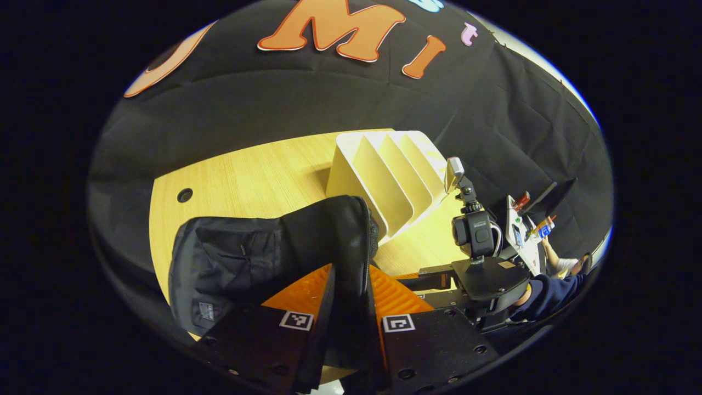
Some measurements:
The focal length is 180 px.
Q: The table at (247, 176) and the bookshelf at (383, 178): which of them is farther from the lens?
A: the table
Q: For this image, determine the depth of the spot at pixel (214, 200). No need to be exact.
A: around 0.38m
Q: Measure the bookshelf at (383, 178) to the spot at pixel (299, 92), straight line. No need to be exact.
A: around 0.39m
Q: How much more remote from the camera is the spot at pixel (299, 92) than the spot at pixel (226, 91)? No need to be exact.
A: around 0.14m
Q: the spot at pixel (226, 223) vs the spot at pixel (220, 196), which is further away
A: the spot at pixel (220, 196)
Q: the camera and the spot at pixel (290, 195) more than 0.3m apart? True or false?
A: true
